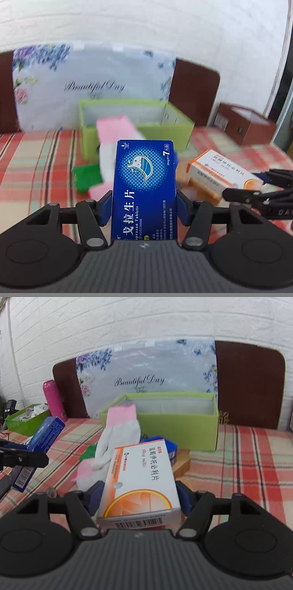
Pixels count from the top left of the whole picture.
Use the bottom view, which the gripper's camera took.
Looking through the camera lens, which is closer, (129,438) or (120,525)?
(120,525)

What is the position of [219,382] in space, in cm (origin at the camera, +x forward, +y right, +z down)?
(41.4, 20.5, -16.9)

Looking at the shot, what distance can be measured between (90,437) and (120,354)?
27.7 cm

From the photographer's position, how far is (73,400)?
637 mm

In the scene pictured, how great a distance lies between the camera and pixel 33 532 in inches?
1.79

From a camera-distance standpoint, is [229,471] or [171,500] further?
[229,471]

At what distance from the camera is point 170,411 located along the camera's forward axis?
0.497 meters

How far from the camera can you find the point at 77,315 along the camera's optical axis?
0.450m

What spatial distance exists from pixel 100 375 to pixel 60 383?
0.228 meters

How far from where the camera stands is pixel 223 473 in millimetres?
301

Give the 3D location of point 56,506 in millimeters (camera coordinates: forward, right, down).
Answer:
(78, -49, 35)

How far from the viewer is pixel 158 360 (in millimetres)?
444

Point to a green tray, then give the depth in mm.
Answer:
(28, 423), 554 mm

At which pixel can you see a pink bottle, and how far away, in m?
(53, 401), 0.604 m

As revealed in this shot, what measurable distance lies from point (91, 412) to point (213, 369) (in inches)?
18.42

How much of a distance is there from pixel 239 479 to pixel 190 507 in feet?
0.778

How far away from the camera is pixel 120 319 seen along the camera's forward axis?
1.393 feet

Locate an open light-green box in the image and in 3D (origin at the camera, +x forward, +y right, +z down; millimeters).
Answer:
[178, 427], at (347, 68, -32)

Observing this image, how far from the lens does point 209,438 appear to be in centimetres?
33.9

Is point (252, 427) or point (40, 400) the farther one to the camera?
point (40, 400)
